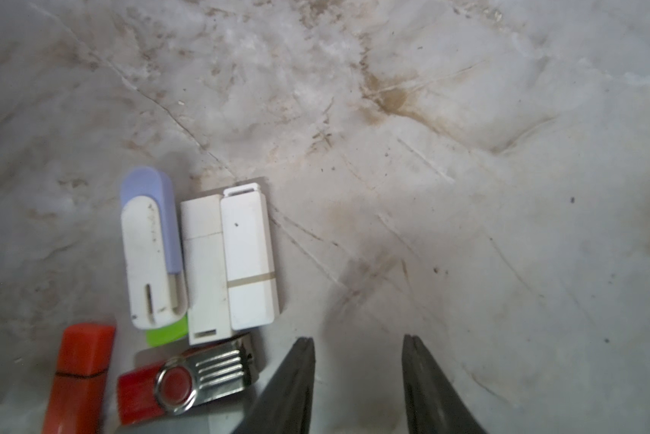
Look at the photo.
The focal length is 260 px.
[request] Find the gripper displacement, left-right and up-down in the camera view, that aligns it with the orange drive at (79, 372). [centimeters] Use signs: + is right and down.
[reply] -11.7, 1.8
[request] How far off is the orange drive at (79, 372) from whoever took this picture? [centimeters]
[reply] 10.6
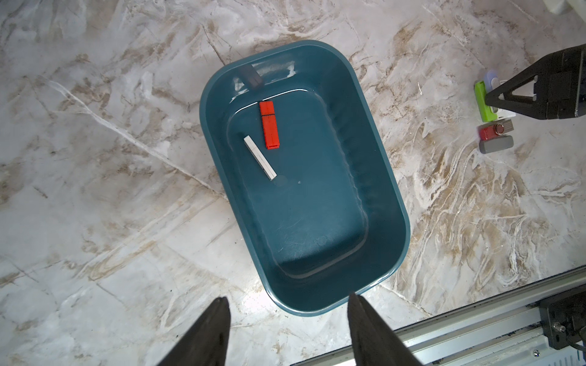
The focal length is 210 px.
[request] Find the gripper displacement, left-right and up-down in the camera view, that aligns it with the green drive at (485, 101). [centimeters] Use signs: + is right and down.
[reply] 29.1, -5.8
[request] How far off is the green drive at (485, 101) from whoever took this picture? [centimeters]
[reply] 30.4
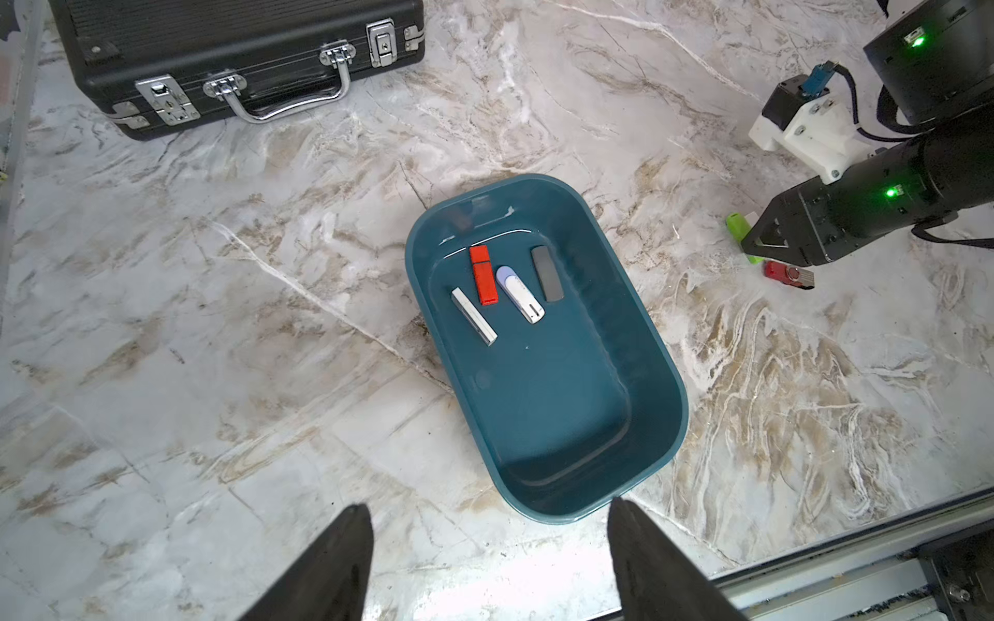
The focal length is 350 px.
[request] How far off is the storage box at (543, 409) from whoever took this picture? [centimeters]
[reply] 30.8
